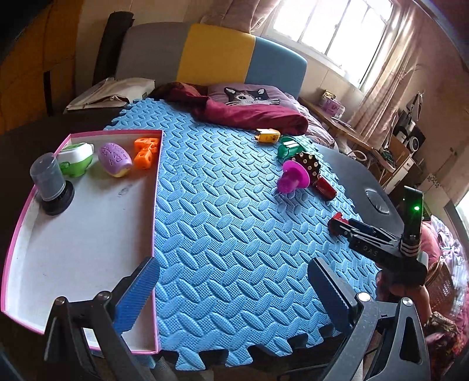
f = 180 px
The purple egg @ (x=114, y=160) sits 19.9 centimetres from the camera.
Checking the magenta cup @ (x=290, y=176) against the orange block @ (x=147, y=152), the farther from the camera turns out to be the magenta cup.
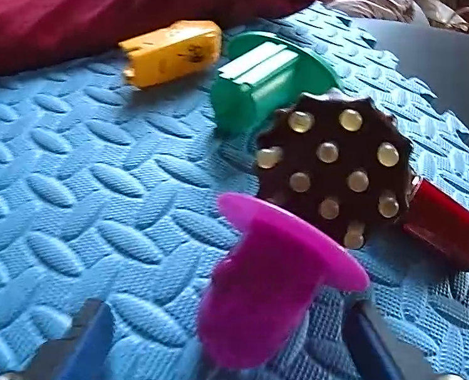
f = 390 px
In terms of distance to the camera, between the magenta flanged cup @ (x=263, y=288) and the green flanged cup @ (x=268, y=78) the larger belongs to the green flanged cup.
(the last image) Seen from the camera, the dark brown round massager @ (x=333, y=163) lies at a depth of 13.1 centimetres.
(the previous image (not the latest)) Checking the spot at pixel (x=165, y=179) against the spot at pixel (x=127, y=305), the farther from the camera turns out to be the spot at pixel (x=165, y=179).
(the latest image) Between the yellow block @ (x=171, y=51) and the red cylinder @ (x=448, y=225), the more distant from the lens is the yellow block.
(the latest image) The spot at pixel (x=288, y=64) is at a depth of 19.6 centimetres.
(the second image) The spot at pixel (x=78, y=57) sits 23.7 centimetres from the camera.
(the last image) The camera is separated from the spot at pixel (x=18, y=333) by 11.5 centimetres.
